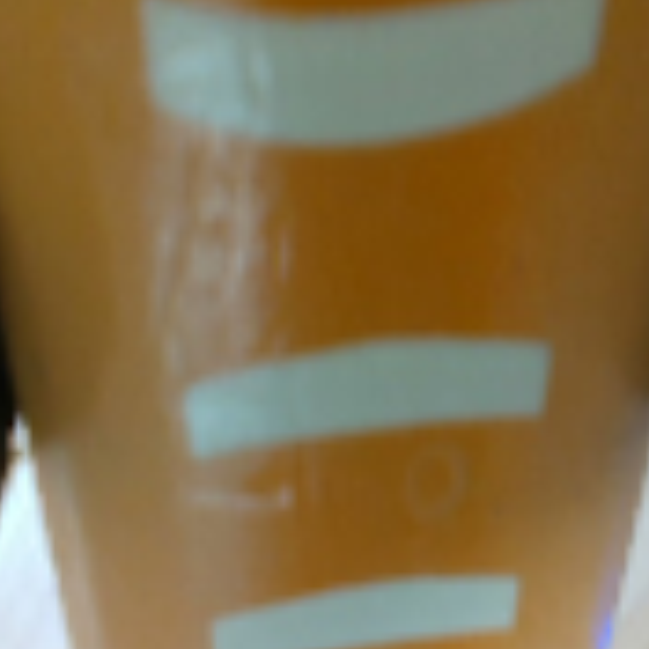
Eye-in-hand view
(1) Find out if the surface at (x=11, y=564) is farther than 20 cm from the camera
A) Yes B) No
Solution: A) Yes
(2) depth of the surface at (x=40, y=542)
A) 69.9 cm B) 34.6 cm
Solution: B) 34.6 cm
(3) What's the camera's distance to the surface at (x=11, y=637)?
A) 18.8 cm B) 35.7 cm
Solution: B) 35.7 cm
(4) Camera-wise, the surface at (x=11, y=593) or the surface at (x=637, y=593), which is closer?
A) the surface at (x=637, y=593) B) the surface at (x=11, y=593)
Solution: B) the surface at (x=11, y=593)
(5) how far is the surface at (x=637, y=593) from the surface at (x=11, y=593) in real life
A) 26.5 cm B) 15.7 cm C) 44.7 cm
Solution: A) 26.5 cm
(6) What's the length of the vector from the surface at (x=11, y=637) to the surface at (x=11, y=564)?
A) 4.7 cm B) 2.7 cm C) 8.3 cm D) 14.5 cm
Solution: B) 2.7 cm
